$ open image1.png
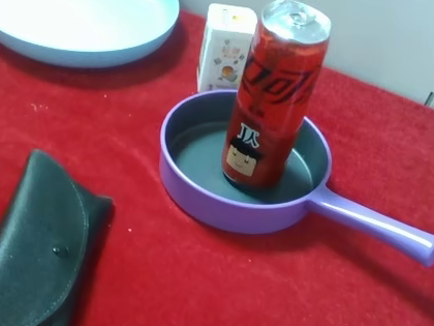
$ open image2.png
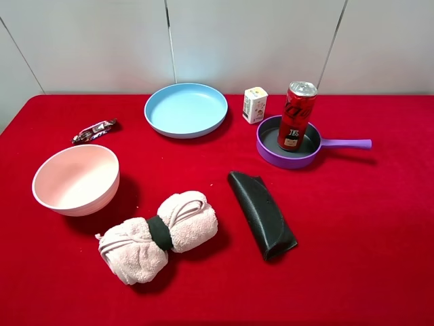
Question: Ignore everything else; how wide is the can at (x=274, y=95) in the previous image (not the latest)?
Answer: 5.2 cm

